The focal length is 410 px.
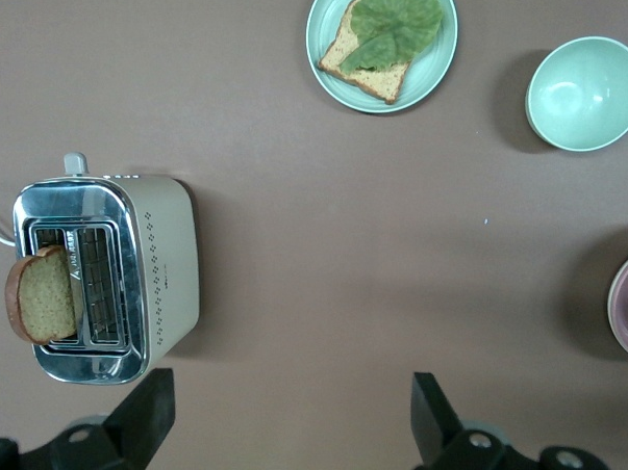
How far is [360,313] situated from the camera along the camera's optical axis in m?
0.611

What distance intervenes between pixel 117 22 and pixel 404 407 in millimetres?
723

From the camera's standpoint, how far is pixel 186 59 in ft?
1.934

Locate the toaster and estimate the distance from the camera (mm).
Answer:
(108,279), 497 mm

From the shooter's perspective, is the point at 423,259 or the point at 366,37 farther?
the point at 423,259

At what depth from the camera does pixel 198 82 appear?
1.943ft

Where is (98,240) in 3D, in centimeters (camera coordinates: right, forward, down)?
(-25.6, 47.9, 0.7)

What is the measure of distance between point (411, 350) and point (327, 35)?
18.53 inches

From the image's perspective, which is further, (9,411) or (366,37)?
(9,411)

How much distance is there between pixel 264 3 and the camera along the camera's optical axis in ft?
1.858

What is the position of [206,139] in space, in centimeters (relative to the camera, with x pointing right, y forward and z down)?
(-15.9, 60.3, -14.1)

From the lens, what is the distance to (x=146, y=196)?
496mm

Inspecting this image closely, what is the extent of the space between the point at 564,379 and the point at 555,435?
92 millimetres

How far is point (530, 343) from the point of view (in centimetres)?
58.7

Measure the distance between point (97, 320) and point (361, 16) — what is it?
1.680ft

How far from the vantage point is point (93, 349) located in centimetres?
49.6

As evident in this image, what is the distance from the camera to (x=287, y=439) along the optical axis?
655 millimetres

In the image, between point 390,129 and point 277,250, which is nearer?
point 390,129
